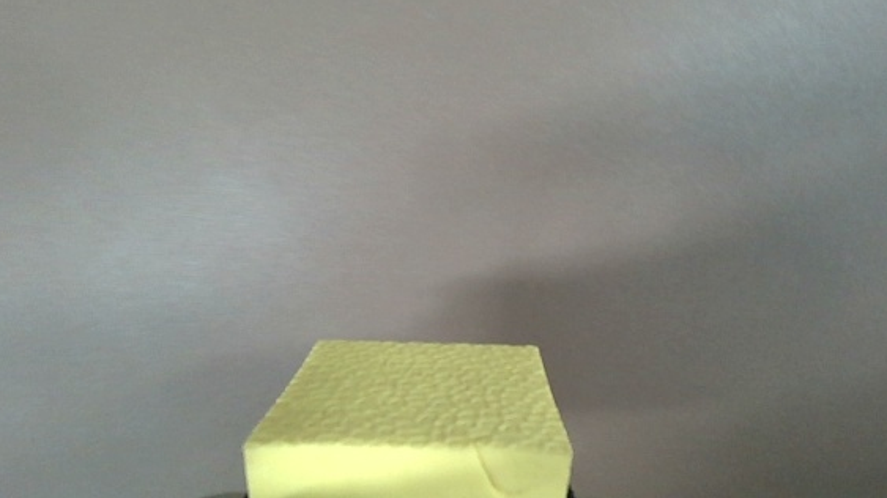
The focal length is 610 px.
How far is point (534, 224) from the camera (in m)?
0.26
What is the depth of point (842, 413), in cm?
26.5
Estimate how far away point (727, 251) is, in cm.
25.6
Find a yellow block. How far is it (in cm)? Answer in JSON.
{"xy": [407, 465], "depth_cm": 10.5}
